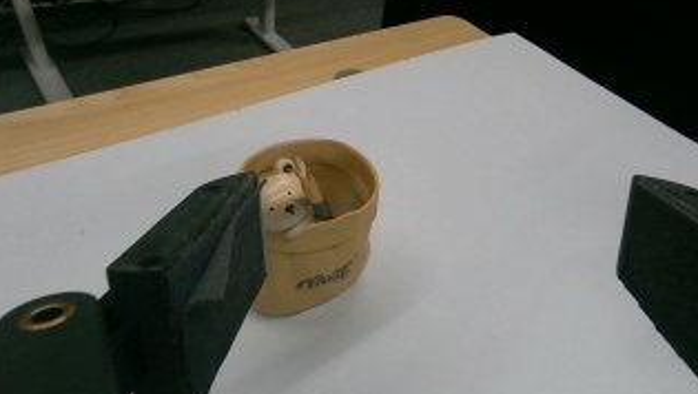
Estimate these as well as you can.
What's nearer the camera in this picture, the point at [442, 346] or the point at [610, 280]? Tell me briefly.
Answer: The point at [442, 346].
What's nearer the camera in this picture, the point at [439, 226] or the point at [559, 353]? Tell me briefly.
Answer: The point at [559, 353].
What's nearer the camera in this picture, the point at [116, 98] or the point at [581, 344]? Tell me briefly.
Answer: The point at [581, 344].
From where this photo was taken, how far away is the point at [433, 78]? A rough figure will do. Tell me briefly.
Answer: Approximately 50 cm.
If I drew a straight line from the point at [442, 346] to the point at [610, 280], how long would it be? A rough figure will do. Tell me briefly.
Answer: Straight line: 15 cm.
The point at [116, 98] and the point at [559, 353]: distance? A rough figure will do. Tell me briefly.
Answer: 42 cm or so.
